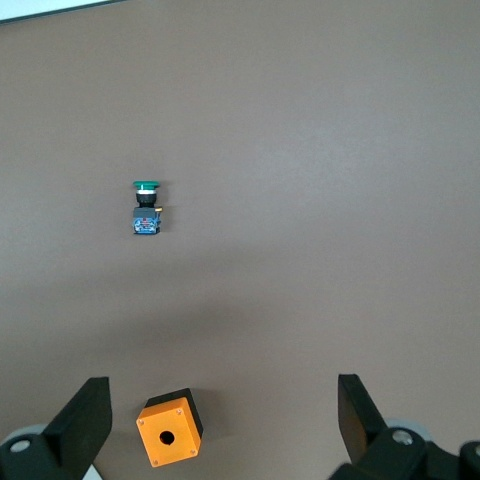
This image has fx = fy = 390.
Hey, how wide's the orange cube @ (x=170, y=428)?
~8.8 centimeters
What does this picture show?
A robot gripper's black fingers are over a plain grey-brown surface with an orange and black box that has a round hole, and a small green-topped push-button part with a blue body.
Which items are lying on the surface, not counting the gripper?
An orange and black box, and a push-button switch part
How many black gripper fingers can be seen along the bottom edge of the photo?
Two
